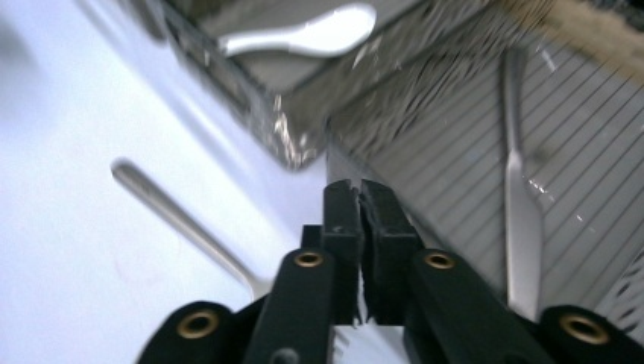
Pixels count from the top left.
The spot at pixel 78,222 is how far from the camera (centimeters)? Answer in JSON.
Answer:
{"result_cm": 21.5}
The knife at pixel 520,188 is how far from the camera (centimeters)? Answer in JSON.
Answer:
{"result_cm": 20.8}
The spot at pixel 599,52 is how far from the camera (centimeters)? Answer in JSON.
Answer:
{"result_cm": 25.5}
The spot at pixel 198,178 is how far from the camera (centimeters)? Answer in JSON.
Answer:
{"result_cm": 22.4}
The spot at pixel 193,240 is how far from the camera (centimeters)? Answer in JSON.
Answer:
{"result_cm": 20.5}
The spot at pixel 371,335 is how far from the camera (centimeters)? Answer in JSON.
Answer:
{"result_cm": 17.6}
